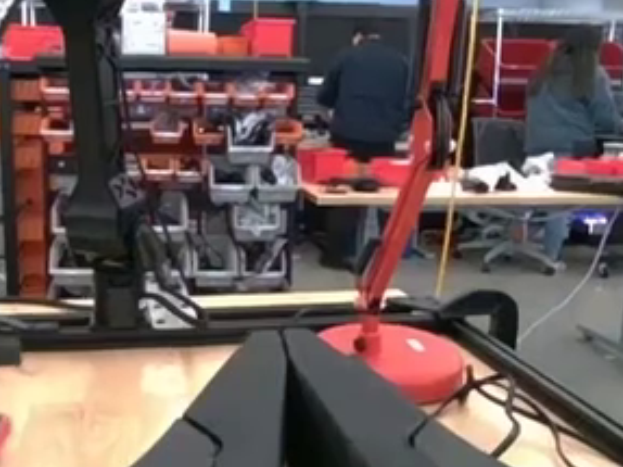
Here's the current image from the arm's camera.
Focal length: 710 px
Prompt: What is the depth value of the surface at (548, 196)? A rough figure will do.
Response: 2.66 meters

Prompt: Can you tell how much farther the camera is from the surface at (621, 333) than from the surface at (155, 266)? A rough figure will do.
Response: 2.62 meters

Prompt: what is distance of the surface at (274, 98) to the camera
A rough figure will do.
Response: 2.45 meters

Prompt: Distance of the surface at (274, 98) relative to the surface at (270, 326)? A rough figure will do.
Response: 1.77 meters

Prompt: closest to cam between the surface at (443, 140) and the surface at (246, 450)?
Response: the surface at (246, 450)

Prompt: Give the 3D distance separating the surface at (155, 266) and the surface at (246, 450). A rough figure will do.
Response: 0.71 meters

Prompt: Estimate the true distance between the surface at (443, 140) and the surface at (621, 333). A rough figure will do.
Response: 3.18 meters

